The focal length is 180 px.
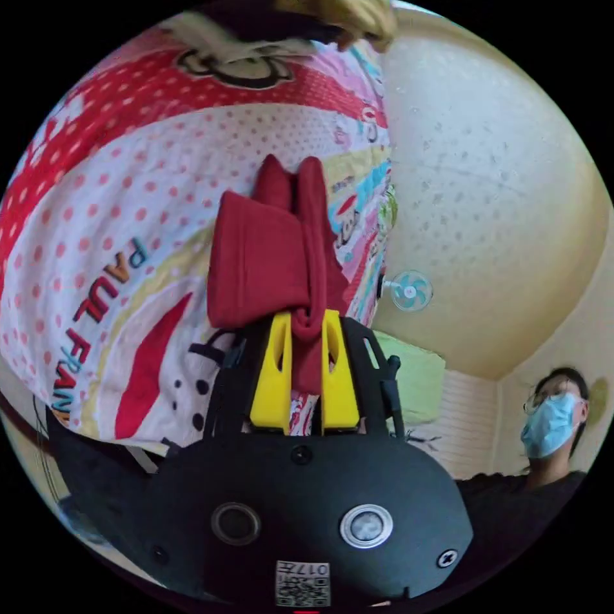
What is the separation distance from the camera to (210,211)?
13.3 cm

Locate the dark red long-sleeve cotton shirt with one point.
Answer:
(268, 255)

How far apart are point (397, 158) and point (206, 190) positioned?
128.0cm

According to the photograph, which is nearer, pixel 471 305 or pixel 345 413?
pixel 345 413

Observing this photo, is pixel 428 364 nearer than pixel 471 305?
No

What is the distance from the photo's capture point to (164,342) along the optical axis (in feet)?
0.392

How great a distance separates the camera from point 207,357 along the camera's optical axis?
0.162 metres

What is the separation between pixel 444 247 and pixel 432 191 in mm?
430

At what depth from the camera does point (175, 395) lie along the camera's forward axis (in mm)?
128

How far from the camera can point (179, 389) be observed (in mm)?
132

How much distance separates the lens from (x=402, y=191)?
976mm

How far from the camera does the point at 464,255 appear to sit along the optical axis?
3.330 ft

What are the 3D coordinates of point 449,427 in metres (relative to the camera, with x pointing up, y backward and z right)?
(-1.476, -1.502, 1.761)

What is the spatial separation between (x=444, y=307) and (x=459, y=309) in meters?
0.159

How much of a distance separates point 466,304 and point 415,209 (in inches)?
38.35

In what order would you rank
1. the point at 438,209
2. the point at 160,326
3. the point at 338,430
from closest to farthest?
the point at 338,430
the point at 160,326
the point at 438,209

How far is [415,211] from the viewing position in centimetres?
102.5

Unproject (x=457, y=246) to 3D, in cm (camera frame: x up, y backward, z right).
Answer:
(45.0, -100.8, 109.5)
